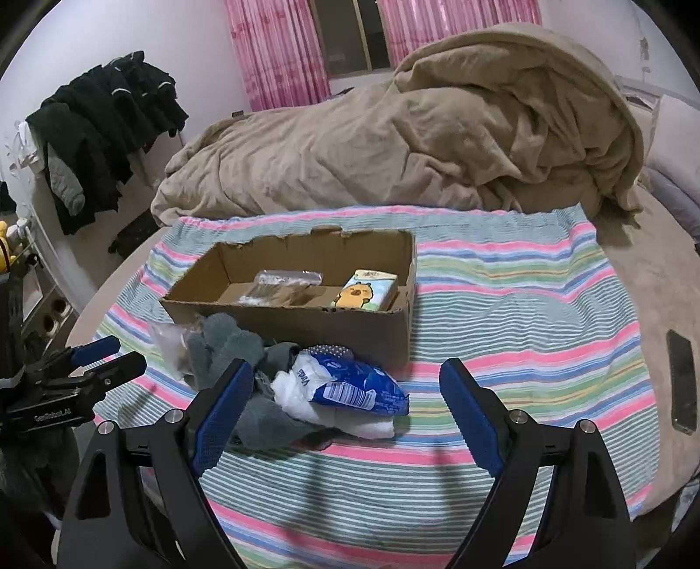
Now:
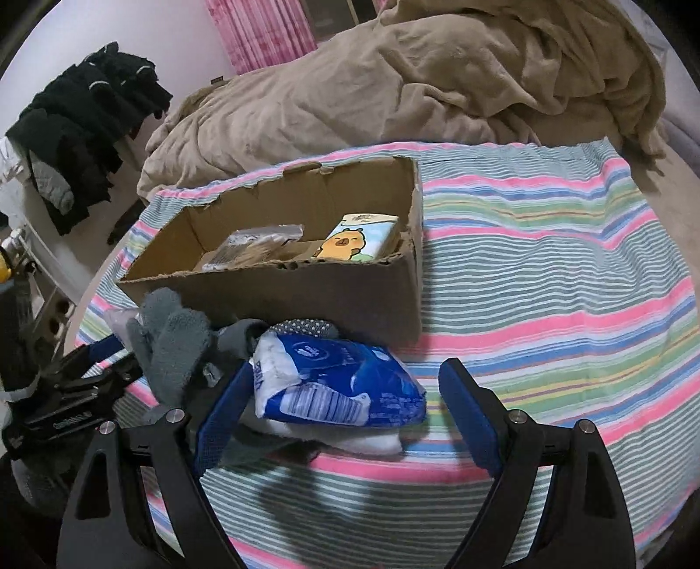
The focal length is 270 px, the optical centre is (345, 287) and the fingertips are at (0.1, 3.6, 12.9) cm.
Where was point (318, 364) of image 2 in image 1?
[343, 372]
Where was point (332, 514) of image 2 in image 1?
[339, 489]
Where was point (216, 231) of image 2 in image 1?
[245, 268]
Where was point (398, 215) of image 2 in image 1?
[397, 274]
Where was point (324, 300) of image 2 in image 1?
[345, 334]
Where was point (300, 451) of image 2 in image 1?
[318, 438]
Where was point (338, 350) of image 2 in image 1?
[353, 366]
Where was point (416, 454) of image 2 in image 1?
[403, 443]
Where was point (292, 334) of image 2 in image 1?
[322, 354]
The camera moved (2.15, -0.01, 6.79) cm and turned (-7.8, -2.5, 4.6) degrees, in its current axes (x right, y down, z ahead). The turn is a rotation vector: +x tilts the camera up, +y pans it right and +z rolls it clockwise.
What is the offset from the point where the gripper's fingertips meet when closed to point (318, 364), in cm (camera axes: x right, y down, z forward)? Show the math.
In image 1: (343, 372)
Lens distortion: small
Without the rotation = (343, 372) rotated by (7.8, 2.5, -4.6) degrees = (360, 333)
Shift in x = 360 - 318 = 42 px
Pixels from centre = 360 - 345 = 15 px
Depth = (focal length * move right - pixels from centre * move ahead) / shift = (270 * 2.15 - 15 * 6.79) / 42 = (580.5 - 101.85) / 42 = 478.65 / 42 = 11.4 cm
Right of the camera: about -1.2 cm
Down from the camera: about 3.4 cm
From the fingertips = (right, down, depth) - fingertips = (-1.2, 3.4, 11.4) - (0.1, 3.6, 12.9) = (-1.3, -0.2, -1.5) cm
Between the fingers? yes
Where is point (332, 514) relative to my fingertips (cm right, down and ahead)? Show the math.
In image 1: (339, 489)
Lens distortion: too large to triangulate
Estimated depth: about 11.1 cm
Right of the camera: about -0.8 cm
Down from the camera: about 12.7 cm
From the fingertips = (right, down, depth) - fingertips = (-0.8, 12.7, 11.1) - (0.1, 3.6, 12.9) = (-0.9, 9.1, -1.8) cm
Between the fingers? no
